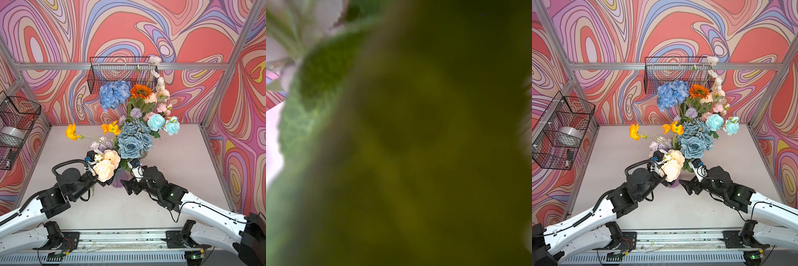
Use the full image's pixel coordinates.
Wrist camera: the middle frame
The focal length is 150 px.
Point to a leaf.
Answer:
(407, 138)

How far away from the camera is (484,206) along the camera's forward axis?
4.05 inches

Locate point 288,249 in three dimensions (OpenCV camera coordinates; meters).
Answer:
(-0.049, 0.049, 0.069)

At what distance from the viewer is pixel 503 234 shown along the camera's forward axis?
0.070m

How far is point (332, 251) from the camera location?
0.067m

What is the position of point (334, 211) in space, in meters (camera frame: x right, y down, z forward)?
(-0.033, 0.037, 0.077)

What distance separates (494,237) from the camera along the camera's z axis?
76 millimetres

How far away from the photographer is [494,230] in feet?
0.248

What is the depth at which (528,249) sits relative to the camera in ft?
0.713

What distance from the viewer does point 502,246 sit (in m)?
0.070

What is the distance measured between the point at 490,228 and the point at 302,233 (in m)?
0.096

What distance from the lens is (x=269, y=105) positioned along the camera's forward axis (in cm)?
55.4
